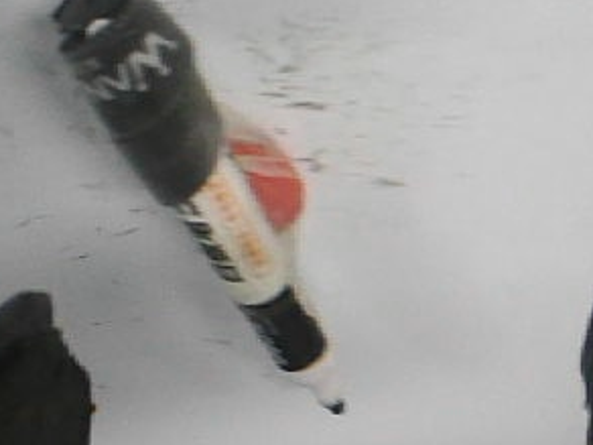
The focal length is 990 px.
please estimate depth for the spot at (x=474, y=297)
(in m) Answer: 0.263m
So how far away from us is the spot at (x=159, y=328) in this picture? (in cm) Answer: 27.1cm
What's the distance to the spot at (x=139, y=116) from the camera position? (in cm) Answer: 17.8cm
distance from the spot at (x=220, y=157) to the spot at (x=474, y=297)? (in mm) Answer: 96mm
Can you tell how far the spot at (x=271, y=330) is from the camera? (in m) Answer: 0.230m
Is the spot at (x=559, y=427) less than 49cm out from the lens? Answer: Yes
